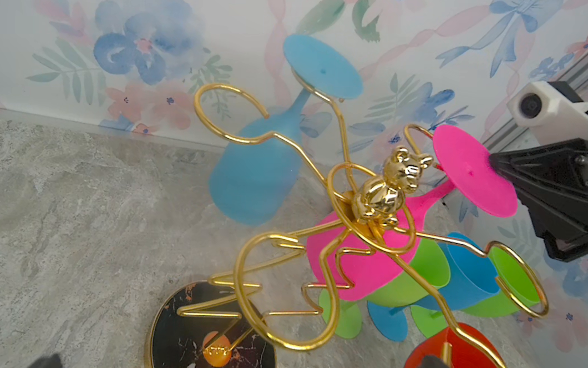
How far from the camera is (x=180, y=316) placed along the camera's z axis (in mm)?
420

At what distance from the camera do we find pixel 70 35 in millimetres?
440

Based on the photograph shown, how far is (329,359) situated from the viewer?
52.6 centimetres

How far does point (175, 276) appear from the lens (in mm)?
467

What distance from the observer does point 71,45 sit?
450mm

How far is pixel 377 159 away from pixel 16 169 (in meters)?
0.697

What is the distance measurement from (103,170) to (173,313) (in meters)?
0.218

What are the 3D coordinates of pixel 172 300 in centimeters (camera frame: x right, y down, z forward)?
(-14.4, 12.6, 42.5)

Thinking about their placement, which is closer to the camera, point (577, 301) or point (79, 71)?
point (79, 71)

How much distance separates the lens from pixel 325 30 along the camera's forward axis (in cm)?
57.4

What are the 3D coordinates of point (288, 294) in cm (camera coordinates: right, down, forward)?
(-1.2, 14.8, 55.1)

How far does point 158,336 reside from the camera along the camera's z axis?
0.395 metres

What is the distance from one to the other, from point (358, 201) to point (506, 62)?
671 mm

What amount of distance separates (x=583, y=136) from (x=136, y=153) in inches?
20.46

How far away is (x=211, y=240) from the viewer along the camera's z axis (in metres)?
0.529

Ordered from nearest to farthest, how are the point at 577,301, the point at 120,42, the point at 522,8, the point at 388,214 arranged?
the point at 388,214 < the point at 120,42 < the point at 522,8 < the point at 577,301

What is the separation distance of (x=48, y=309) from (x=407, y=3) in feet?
2.017

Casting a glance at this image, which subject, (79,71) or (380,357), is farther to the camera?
(380,357)

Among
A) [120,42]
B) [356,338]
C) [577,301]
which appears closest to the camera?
[120,42]

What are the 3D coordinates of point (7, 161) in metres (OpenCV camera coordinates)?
(-0.364, -0.026, 0.423)

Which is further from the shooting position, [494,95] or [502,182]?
[494,95]

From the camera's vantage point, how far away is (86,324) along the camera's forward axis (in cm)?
37.9

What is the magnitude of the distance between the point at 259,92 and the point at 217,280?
0.981ft
